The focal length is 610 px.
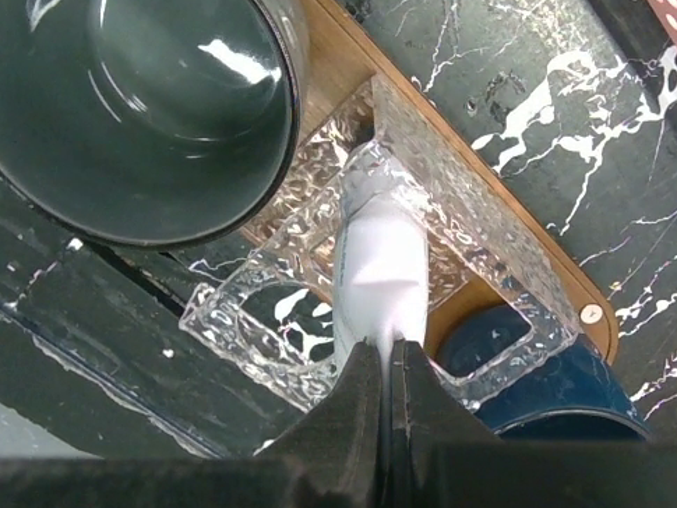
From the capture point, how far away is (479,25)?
0.852 ft

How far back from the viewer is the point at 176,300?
13.26 inches

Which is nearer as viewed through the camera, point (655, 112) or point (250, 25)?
point (250, 25)

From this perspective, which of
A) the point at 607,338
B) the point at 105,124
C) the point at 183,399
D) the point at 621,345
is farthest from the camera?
the point at 183,399

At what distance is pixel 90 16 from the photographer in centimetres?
22.1

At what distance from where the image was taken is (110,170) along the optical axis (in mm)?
209

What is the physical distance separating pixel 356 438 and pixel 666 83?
10.19 inches

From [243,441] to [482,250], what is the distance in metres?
0.248

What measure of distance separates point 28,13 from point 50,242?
16.3cm

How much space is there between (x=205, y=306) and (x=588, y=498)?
185 mm

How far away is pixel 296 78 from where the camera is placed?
0.523ft

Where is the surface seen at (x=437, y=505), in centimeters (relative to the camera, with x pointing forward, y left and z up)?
(4.0, -0.7, -1.7)

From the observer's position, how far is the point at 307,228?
0.188m

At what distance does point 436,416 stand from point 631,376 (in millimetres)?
309

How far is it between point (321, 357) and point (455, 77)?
169mm

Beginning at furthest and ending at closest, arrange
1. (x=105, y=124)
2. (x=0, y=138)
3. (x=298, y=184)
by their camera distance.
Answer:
1. (x=298, y=184)
2. (x=105, y=124)
3. (x=0, y=138)

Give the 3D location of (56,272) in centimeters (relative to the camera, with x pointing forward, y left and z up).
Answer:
(32.8, 14.5, -1.0)

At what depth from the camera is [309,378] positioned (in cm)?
21.7

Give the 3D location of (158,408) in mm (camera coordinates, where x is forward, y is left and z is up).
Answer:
(368, 106, -92)

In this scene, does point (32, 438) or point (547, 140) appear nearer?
point (547, 140)

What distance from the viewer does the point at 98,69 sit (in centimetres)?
23.7

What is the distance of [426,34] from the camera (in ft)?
0.860

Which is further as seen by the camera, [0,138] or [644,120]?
[644,120]
